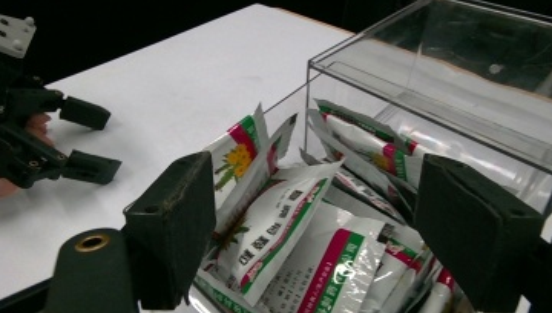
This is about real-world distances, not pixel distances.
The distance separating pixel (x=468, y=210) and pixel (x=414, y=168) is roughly 0.12 metres.
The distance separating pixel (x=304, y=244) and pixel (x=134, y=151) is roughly 0.23 metres.
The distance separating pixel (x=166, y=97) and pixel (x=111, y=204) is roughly 0.16 metres.
